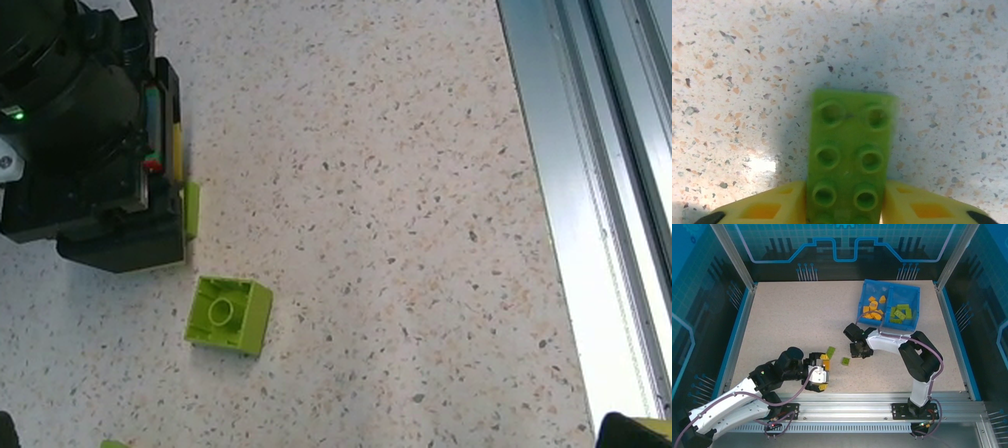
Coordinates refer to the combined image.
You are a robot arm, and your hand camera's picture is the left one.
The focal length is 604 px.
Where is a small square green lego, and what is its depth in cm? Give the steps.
Location: (229, 315)
Edges: (192, 305), (268, 322)
Span in pixels = sqrt((268 - 192)^2 + (322 - 305)^2) = 78 px
Physical span ≈ 3.7 cm
Distance from the camera = focal length * physical span / span in pixels = 604 * 3.7 / 78 = 28.7 cm
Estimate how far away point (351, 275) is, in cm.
28.1
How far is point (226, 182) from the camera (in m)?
0.335
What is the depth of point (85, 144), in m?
0.239
